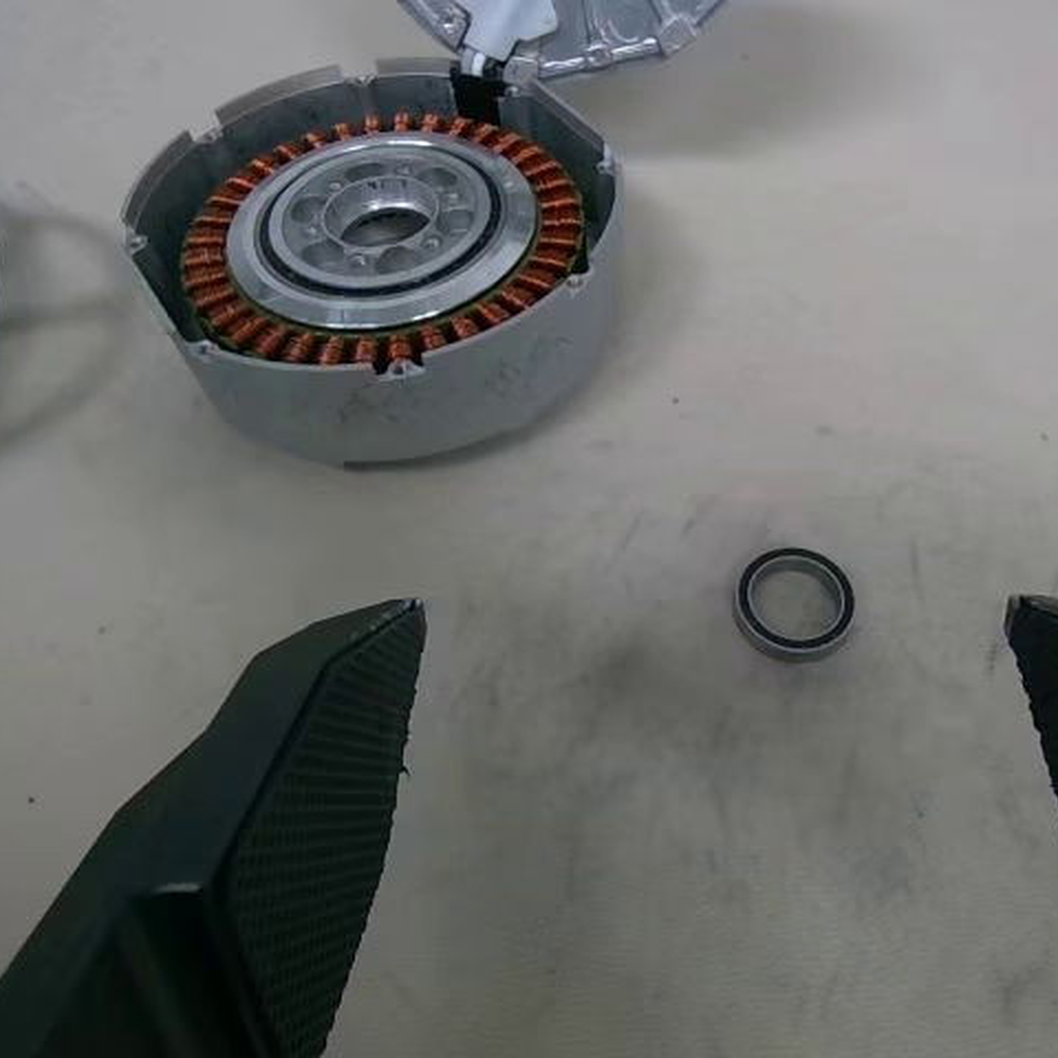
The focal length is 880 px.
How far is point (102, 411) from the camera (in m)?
0.157
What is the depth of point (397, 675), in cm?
9.3
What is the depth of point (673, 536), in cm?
14.6
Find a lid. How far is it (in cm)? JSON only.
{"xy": [541, 38], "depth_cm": 18.1}
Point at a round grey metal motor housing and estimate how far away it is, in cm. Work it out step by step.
Position in the image: (497, 380)
Edges: (150, 295), (619, 228)
Size in the image = sqrt((619 - 150)**2 + (295 - 228)**2) = 474 px
Actual size ~ 8.5 cm
Depth = focal length * actual size / size in the image = 880 * 8.5 / 474 = 15.8 cm
